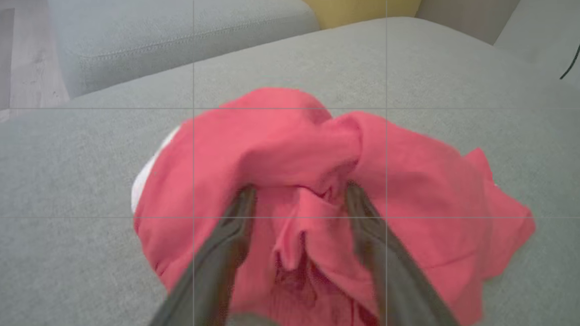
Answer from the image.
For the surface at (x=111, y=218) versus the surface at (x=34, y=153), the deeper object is the surface at (x=34, y=153).
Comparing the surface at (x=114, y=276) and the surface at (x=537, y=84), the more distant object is the surface at (x=537, y=84).
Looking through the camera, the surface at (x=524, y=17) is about 0.741 metres away.
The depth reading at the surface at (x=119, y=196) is 0.177 metres.
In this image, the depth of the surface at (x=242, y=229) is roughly 0.080 metres.
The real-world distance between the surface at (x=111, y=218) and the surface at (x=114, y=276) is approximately 0.041 metres.
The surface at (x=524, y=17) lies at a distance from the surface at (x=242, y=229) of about 1.135 metres.
